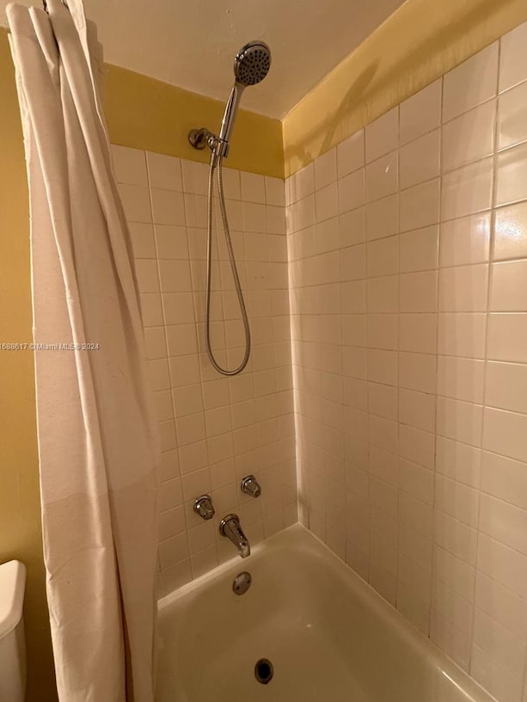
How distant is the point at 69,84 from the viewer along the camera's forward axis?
60cm

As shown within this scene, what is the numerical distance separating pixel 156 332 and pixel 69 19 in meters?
0.74

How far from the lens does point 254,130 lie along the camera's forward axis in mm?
1169

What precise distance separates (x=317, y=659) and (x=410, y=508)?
77cm

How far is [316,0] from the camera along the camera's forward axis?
0.77m

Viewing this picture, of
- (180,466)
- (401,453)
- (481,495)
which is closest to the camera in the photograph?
(481,495)

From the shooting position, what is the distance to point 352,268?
1.02m

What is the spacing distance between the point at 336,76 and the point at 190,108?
1.63 ft

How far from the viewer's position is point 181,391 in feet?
3.65

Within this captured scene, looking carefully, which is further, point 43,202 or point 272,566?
point 272,566

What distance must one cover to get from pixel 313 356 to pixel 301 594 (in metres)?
1.03

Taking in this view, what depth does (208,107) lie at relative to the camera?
3.51ft

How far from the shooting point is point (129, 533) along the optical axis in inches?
28.1

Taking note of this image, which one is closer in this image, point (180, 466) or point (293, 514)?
point (180, 466)

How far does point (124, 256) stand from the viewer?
666mm

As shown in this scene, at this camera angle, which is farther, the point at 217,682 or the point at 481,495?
the point at 217,682

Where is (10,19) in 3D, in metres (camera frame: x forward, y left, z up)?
(0.57, 0.48, 0.63)

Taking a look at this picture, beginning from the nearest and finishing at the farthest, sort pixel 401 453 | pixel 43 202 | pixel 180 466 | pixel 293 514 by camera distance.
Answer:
pixel 43 202
pixel 401 453
pixel 180 466
pixel 293 514

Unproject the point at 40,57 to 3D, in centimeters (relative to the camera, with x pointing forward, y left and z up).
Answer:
(59, 43, 57)

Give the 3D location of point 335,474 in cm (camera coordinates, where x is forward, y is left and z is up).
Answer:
(123, -29, -49)

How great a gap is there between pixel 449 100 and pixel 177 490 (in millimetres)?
1404

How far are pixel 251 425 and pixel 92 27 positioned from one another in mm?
1210

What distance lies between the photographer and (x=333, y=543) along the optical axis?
4.24ft
